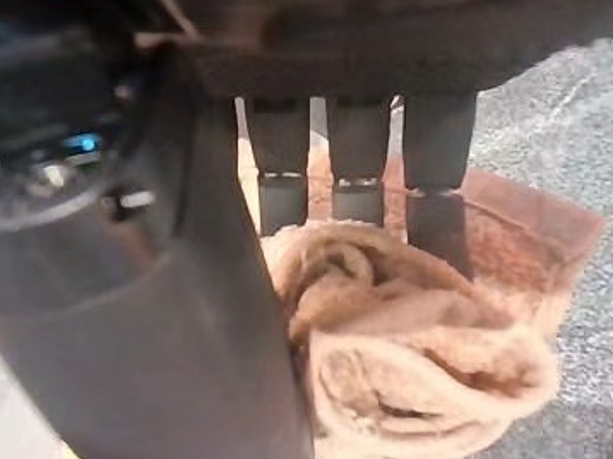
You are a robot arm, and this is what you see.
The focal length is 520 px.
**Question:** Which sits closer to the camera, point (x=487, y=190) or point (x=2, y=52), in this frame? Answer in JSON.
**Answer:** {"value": "point (x=2, y=52)"}

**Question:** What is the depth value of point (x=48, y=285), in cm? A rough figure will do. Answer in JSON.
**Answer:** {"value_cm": 6}

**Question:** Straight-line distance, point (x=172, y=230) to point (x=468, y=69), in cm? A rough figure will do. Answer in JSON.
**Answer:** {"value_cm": 4}

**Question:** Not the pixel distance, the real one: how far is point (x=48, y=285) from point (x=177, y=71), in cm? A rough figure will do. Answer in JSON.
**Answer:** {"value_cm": 3}

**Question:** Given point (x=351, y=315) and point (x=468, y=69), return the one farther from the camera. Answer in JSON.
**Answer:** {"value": "point (x=351, y=315)"}

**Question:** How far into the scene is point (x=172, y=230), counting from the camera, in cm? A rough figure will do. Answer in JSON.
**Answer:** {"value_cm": 6}

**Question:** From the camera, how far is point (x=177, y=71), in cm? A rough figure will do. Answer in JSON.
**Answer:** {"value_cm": 6}

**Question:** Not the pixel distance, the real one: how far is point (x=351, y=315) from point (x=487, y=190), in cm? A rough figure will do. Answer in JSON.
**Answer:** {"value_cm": 7}

